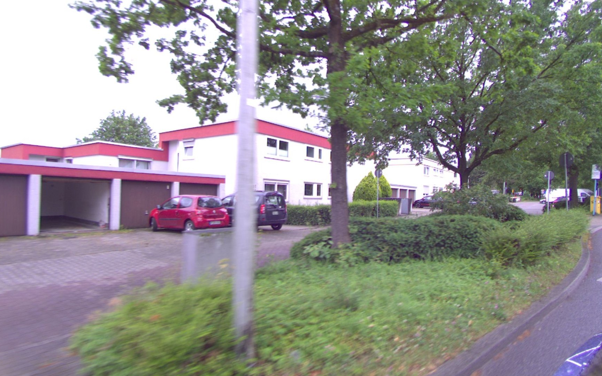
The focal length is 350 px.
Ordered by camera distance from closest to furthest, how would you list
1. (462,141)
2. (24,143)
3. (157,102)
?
(157,102)
(462,141)
(24,143)

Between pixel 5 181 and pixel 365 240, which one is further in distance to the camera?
pixel 5 181

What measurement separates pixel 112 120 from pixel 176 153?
28256 mm

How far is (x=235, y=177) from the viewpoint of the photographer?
21.1 meters

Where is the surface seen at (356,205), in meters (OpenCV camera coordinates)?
(3.29, 1.02, 20.42)

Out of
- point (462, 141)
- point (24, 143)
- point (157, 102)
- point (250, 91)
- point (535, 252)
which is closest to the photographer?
point (250, 91)

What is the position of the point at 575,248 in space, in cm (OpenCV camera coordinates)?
(639, 136, 808)

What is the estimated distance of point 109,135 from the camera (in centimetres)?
4702

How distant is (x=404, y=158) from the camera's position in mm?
45406

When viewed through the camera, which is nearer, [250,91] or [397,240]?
[250,91]

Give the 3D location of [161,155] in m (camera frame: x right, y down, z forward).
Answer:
(-10.57, -2.36, 26.18)

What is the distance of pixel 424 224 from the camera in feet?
22.0

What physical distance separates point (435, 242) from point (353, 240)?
1488mm

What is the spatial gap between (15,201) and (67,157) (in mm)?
16162

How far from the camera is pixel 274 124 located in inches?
856

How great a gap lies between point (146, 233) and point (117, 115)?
43608mm

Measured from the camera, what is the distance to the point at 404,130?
17.4m

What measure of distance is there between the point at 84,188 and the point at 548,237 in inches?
681

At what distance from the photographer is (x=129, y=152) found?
79.6 ft

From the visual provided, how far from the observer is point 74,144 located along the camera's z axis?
81.7 ft

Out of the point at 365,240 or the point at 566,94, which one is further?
the point at 566,94

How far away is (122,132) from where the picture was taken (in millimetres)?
50732

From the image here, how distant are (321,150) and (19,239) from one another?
752 inches
